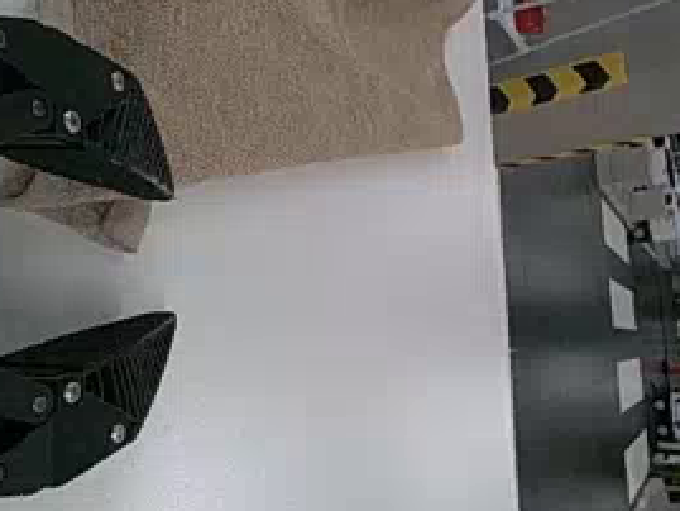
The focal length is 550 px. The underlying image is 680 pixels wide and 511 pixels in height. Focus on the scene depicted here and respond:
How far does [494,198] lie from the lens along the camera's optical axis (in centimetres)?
54.2

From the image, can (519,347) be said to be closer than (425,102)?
No

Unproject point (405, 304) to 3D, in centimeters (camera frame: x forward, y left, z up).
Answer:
(37.8, -4.6, -3.4)

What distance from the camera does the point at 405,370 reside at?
0.37m

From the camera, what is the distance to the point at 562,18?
6.740 feet

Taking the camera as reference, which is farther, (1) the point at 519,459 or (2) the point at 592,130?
(1) the point at 519,459

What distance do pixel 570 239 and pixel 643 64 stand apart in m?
2.92

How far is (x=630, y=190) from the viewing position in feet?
24.26

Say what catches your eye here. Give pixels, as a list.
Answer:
- towel (251, 67)

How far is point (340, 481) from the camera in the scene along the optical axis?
0.30 m

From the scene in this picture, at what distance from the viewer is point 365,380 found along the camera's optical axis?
1.090ft

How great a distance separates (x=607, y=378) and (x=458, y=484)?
5650mm

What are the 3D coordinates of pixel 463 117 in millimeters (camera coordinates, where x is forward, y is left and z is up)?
(507, -116, 129)

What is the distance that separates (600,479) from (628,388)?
6.439 ft

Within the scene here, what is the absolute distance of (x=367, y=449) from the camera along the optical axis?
0.33 metres

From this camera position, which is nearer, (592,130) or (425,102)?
(425,102)

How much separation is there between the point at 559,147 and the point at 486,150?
234.2 centimetres

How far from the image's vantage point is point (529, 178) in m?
3.78
